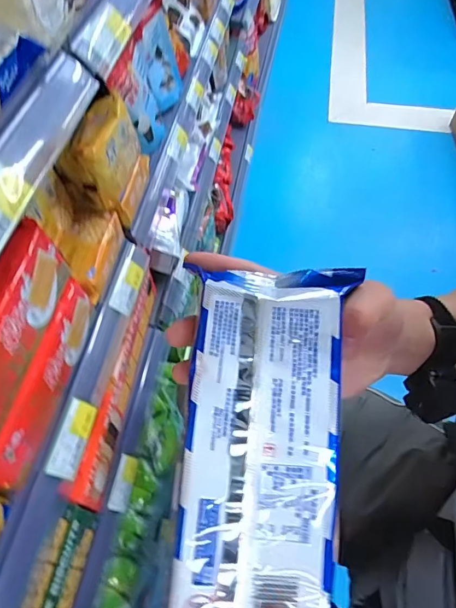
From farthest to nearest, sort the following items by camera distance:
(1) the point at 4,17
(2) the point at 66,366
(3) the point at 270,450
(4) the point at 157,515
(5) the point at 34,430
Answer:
(4) the point at 157,515 → (2) the point at 66,366 → (5) the point at 34,430 → (1) the point at 4,17 → (3) the point at 270,450

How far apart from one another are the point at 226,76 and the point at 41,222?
1026mm

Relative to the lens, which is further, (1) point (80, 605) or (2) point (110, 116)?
(1) point (80, 605)

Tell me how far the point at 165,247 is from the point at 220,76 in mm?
727

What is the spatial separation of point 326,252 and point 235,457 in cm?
162.8

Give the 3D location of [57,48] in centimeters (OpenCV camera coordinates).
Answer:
(-16.0, -24.3, 40.7)

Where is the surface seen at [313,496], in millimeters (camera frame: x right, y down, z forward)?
(51, 111, 254)

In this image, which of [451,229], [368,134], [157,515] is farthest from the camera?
[368,134]

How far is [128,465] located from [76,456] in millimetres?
279

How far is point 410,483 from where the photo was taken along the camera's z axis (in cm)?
50.4

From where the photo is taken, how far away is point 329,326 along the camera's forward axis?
27.0 cm

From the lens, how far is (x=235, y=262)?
0.316 meters

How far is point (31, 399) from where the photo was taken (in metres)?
0.464

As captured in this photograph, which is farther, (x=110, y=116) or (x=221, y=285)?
(x=110, y=116)

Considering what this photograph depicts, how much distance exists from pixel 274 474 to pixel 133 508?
65.2cm

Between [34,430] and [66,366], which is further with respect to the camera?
[66,366]

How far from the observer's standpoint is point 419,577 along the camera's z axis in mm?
463

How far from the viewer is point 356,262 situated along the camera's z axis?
179.9 cm

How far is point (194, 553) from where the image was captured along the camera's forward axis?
9.81 inches

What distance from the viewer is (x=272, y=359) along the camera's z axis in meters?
0.267

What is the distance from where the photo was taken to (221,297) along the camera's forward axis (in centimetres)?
27.5

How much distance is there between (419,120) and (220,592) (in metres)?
2.205

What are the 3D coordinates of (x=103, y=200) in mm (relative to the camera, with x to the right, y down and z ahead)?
(-172, -146, 604)
